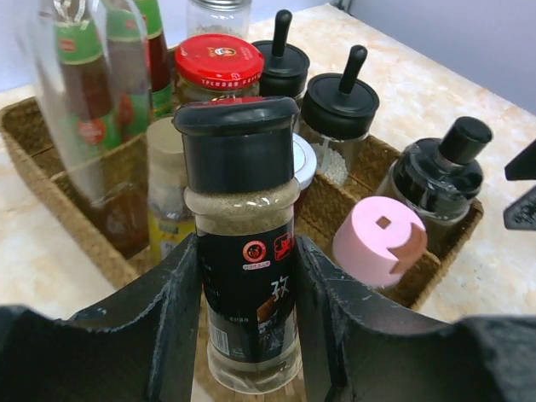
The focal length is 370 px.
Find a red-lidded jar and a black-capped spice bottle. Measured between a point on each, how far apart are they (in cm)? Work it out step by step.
Red-lidded jar: pixel (218, 61), depth ≈ 26.2 cm
Black-capped spice bottle: pixel (243, 189), depth ≈ 11.0 cm
Offset across the image ≈ 9.6 cm
Depth offset = 26.2 - 11.0 = 15.2 cm
Straight-line distance = sqrt(offset across the image^2 + depth offset^2) = sqrt(9.6^2 + 15.2^2) = 18.0 cm
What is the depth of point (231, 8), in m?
0.314
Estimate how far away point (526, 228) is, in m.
0.209
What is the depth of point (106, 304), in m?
0.081
